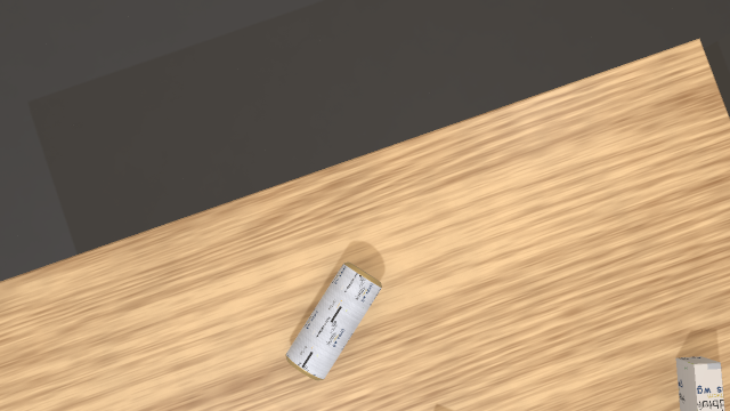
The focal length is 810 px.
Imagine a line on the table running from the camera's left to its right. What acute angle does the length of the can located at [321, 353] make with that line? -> 58 deg
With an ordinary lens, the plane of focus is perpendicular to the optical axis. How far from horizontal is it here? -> 3 deg
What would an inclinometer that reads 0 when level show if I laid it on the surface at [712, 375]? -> 0 deg
